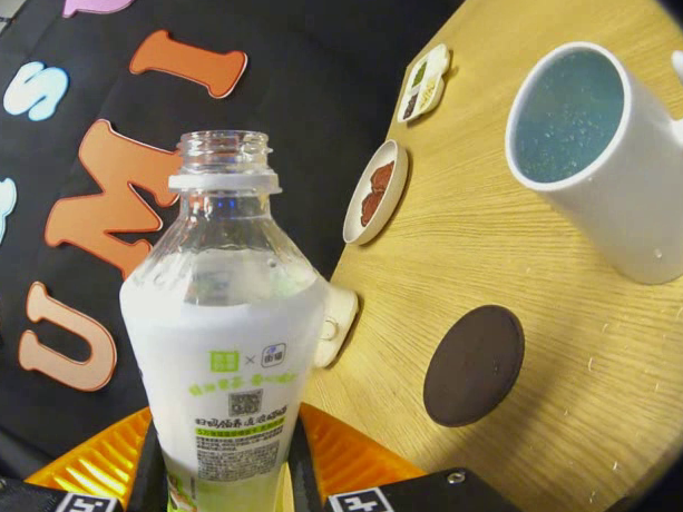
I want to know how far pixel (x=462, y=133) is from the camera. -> approximately 40.1 cm
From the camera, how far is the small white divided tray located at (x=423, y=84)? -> approximately 55.9 cm
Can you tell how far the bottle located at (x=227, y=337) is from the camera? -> approximately 7.6 cm
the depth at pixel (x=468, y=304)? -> approximately 27.1 cm
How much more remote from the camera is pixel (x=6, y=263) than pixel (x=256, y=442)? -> approximately 53.7 cm
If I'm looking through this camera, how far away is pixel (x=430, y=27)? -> approximately 80.0 cm
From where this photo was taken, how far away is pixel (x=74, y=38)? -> approximately 64.6 cm
